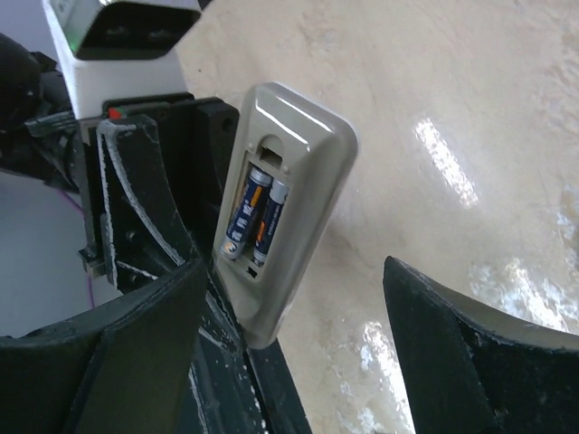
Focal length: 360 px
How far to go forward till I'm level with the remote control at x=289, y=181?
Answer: about 1.2 centimeters
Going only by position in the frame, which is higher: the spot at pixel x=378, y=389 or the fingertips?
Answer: the fingertips
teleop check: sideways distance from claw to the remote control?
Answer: 0.1 centimeters left
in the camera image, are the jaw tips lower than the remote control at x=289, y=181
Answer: yes
